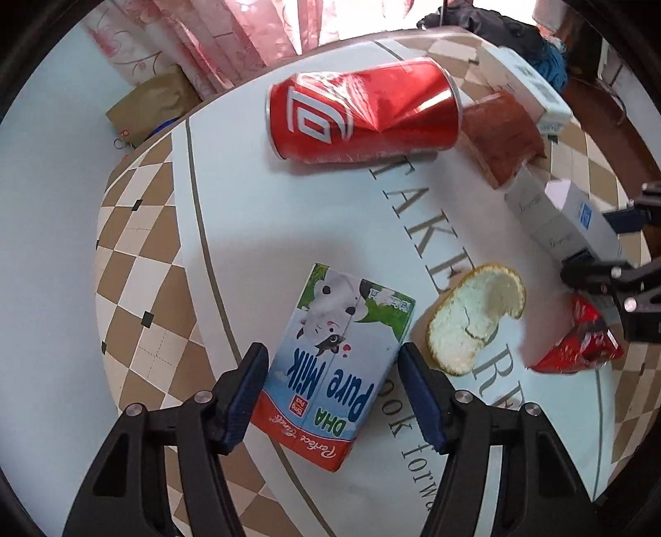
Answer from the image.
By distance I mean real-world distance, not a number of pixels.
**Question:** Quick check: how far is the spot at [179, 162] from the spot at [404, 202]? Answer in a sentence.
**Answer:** distance from the spot at [179, 162] to the spot at [404, 202] is roughly 7.8 inches

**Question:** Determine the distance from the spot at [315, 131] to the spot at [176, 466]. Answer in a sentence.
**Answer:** The straight-line distance between the spot at [315, 131] and the spot at [176, 466] is 9.8 inches.

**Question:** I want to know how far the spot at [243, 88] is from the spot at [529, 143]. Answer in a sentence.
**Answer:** In the real scene, the spot at [243, 88] and the spot at [529, 143] are separated by 10.3 inches, point to point.

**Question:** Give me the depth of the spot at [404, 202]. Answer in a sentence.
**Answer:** Measured from the camera, the spot at [404, 202] is 5.5 inches away.

